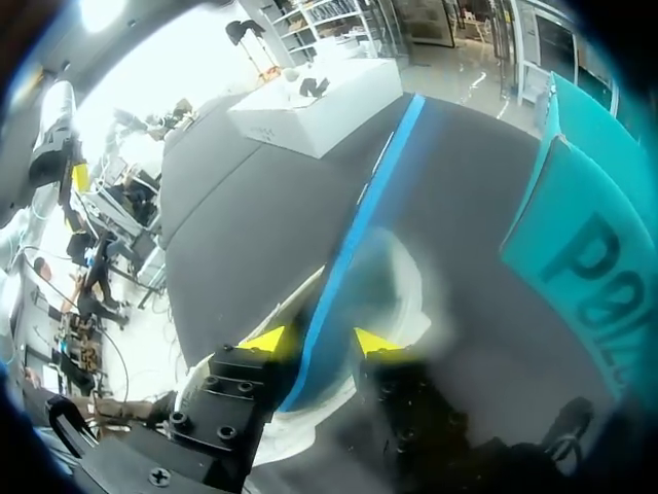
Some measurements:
Question: Depth estimate for the spot at pixel (275, 163), please.
Answer: It's 16.1 inches away.

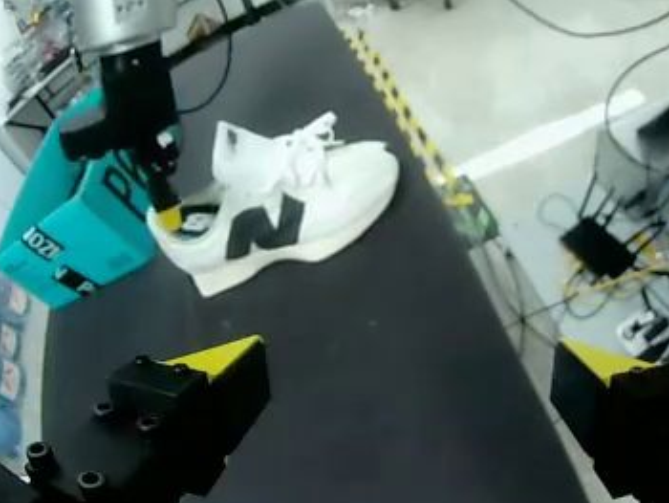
Question: Depth estimate for the shoe seen at (278, 215), please.
Answer: It's 16.4 inches away.

